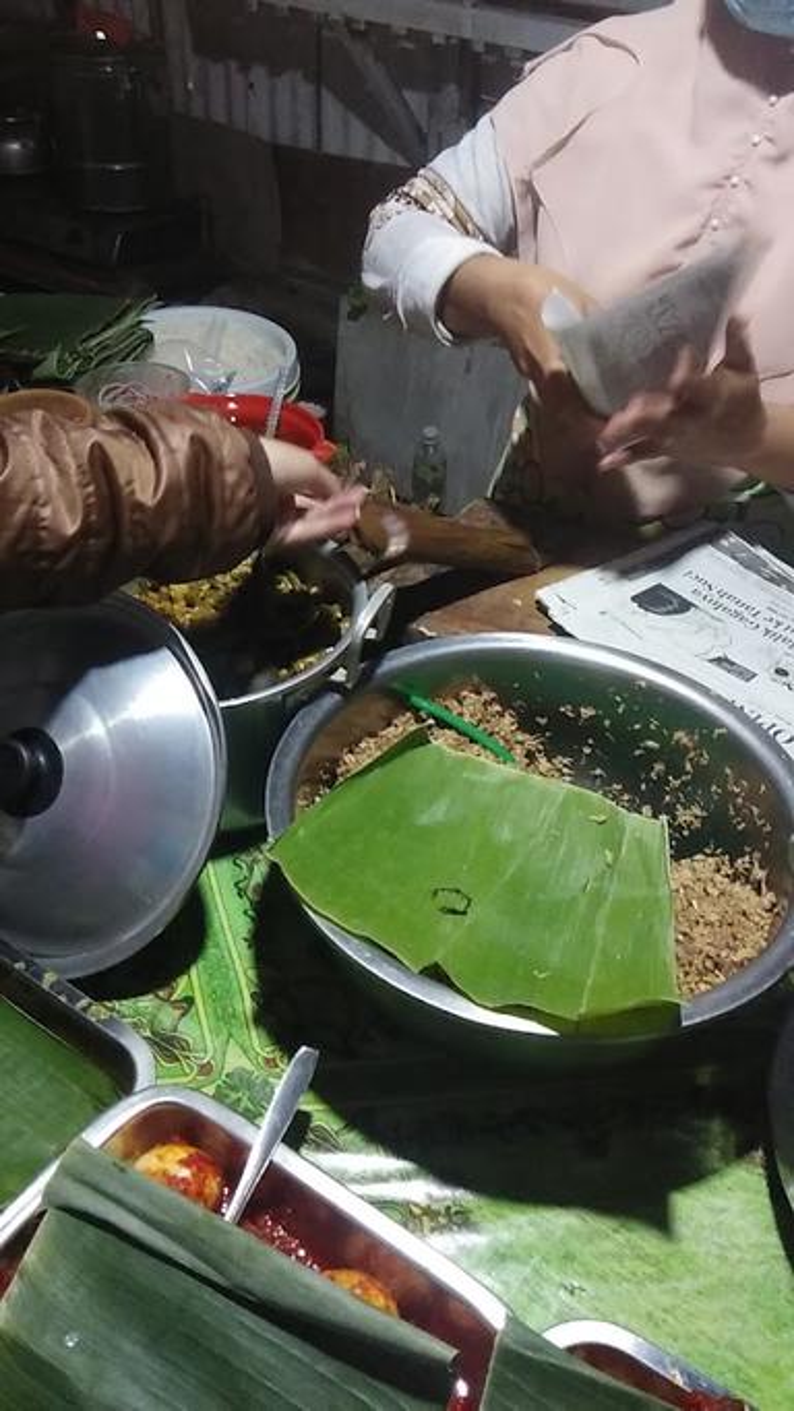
**Question:** Relative to the camera, is the red plastic item @ column 257, row 420 nearer than the newspaper @ column 648, row 327? Write 1 for yes and 0 for no.
**Answer:** 0

**Question:** Along the viewing direction, how far away is the wooden ladle @ column 443, row 542, in m?
**Answer:** Approximately 1.56 m

**Question:** 0.5 m: is the metal spoon @ column 273, row 1129 farther than that from the camera? Write 1 for yes and 0 for no.
**Answer:** 1

**Question:** Distance between the wooden ladle @ column 443, row 542 and the newspaper @ column 648, row 327 please
(Unit: m)
**Answer:** Approximately 0.27 m

**Question:** what's the gap in depth from pixel column 524, row 883 to the metal canister @ column 110, row 127
(Unit: m)
**Answer:** Approximately 1.39 m

**Question:** In this picture, how far from the camera is pixel column 757, row 511, in m?
**Answer:** Approximately 1.71 m

**Question:** In this picture, how far from the camera is pixel column 412, row 1137, in m?
**Answer:** Approximately 1.24 m

